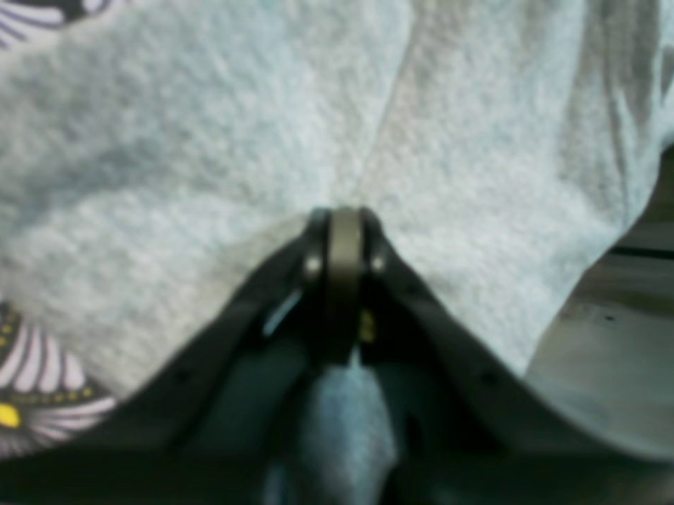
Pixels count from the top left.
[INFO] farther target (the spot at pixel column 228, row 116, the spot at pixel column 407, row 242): the spot at pixel column 407, row 242
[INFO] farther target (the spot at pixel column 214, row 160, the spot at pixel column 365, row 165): the spot at pixel column 365, row 165
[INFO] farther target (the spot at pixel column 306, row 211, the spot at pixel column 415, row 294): the spot at pixel column 306, row 211
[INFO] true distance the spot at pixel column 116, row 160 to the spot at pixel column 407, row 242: 9 cm
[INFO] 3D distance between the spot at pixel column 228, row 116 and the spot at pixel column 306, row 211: 3 cm
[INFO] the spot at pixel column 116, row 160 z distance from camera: 8 cm
